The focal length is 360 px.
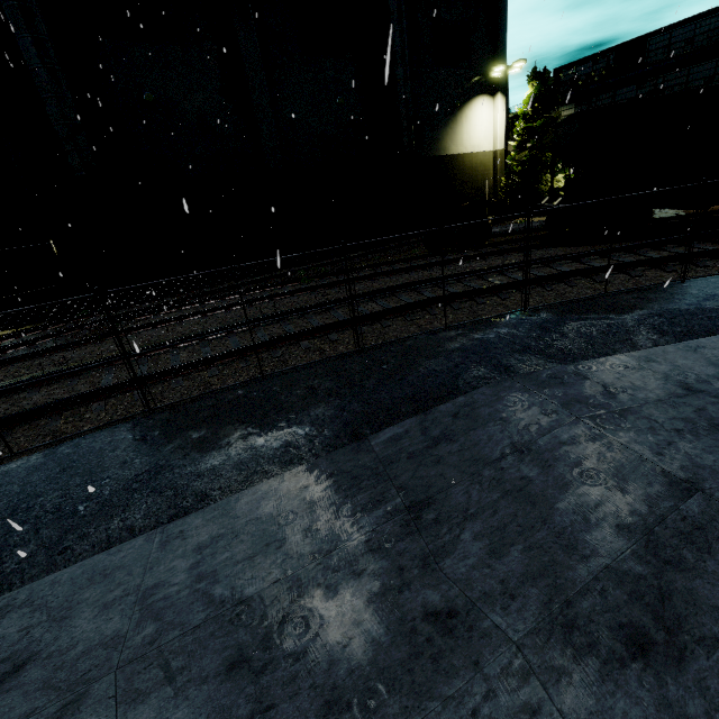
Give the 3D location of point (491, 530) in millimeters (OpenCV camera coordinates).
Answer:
(1089, 1413, 2965)

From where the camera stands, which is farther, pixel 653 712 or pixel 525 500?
pixel 525 500

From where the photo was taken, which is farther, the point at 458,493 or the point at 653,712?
the point at 458,493

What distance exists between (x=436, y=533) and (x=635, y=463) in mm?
2050

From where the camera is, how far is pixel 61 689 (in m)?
2.36

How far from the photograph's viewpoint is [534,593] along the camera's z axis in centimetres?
247

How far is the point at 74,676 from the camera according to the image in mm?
2420

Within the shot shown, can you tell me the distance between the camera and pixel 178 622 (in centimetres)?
265

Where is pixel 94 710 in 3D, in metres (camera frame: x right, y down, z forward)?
(-1.64, 2.17, 2.23)

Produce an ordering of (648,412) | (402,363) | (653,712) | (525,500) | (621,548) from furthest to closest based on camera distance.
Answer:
1. (402,363)
2. (648,412)
3. (525,500)
4. (621,548)
5. (653,712)

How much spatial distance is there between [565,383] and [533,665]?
3.57 metres

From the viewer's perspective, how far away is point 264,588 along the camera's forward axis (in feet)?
9.19

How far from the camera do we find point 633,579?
2463mm

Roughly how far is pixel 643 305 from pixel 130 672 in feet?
31.4

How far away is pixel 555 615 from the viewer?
233cm

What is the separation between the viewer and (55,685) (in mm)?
2387

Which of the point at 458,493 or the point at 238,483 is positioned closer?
the point at 458,493

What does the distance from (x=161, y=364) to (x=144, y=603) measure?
20.3 feet

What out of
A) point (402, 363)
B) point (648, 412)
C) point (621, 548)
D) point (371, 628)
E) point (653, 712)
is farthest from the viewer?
point (402, 363)

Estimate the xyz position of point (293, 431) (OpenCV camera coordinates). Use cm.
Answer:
(-92, 102, 504)

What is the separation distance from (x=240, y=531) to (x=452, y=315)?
21.8 feet

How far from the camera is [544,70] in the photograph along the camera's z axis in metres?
24.5

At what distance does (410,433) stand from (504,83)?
1319 inches
